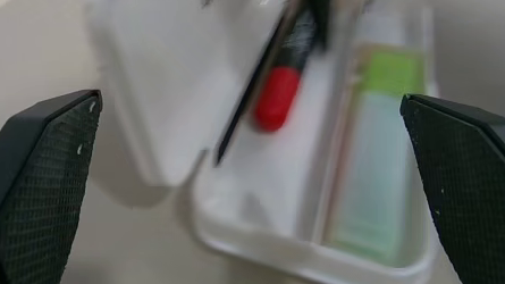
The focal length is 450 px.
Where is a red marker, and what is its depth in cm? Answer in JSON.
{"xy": [280, 89], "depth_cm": 19.9}
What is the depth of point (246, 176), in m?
0.18
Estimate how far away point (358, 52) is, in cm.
23.3
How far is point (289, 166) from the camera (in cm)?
18.4
